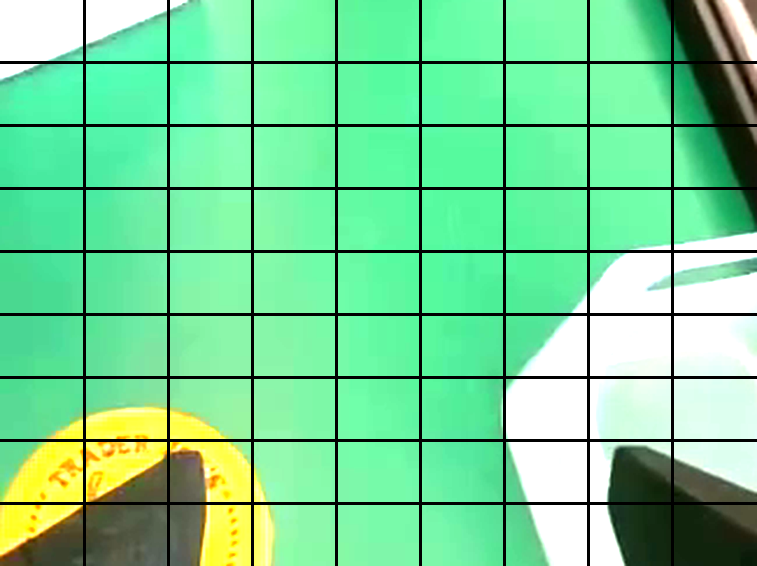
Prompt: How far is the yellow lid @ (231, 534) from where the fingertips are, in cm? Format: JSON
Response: {"answer_cm": 4.3}

